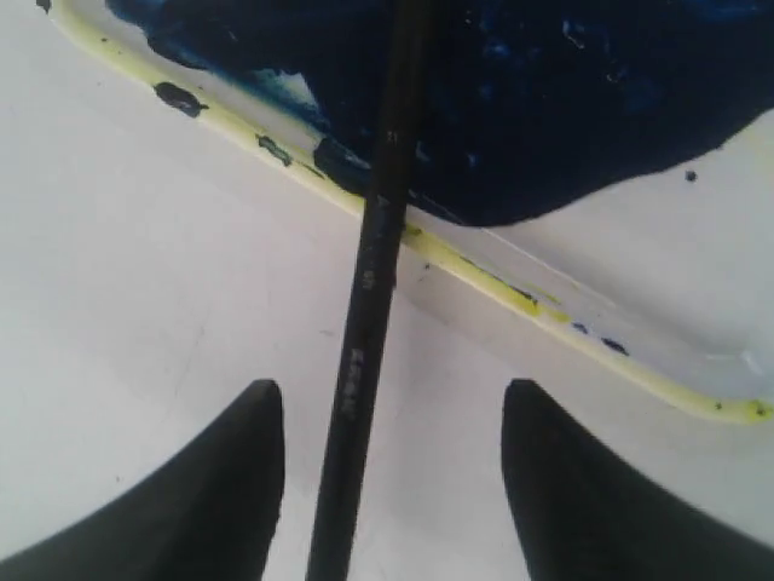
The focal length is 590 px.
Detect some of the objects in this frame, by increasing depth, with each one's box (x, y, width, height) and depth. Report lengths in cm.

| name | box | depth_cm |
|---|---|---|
| black paintbrush | [306, 0, 127, 581] | 16.3 |
| dark blue paint | [256, 136, 37, 31] | 17.5 |
| white paint tray | [48, 0, 726, 424] | 17.6 |
| dark blue paint | [154, 82, 54, 37] | 17.8 |
| dark blue paint | [106, 0, 668, 225] | 18.5 |

